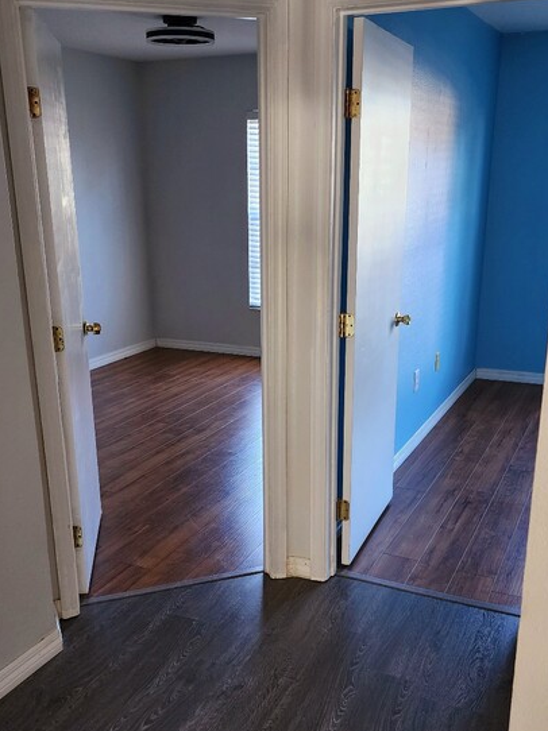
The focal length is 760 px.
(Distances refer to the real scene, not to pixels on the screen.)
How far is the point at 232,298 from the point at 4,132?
4574 millimetres

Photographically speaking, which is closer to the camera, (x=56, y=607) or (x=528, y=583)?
(x=528, y=583)

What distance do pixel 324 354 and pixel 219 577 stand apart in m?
1.02

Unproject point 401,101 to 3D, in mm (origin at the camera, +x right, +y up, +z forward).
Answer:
(519, 1064, 3198)

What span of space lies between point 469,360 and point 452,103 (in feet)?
6.67

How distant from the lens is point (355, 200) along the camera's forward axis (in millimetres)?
2780

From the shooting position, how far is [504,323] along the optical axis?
5.96 m

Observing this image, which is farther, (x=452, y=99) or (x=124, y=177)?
(x=124, y=177)

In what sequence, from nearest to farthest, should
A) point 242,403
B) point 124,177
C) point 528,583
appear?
point 528,583 < point 242,403 < point 124,177

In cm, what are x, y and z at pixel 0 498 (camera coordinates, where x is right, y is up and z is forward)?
(-83, -40, 229)

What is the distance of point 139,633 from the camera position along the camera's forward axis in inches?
105

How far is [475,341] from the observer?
6073mm

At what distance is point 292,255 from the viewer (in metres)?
2.77

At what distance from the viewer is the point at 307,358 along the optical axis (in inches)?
112

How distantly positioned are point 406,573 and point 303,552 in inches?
17.6

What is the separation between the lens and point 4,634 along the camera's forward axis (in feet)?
7.66

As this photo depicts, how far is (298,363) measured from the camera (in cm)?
286

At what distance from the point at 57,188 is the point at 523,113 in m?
4.03

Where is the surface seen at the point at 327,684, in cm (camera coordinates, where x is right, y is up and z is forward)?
(17, -102, 237)

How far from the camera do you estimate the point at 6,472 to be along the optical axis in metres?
2.31

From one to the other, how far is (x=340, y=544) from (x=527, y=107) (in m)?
3.94

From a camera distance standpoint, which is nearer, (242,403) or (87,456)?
(87,456)

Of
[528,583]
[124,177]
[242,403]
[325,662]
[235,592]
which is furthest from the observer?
[124,177]
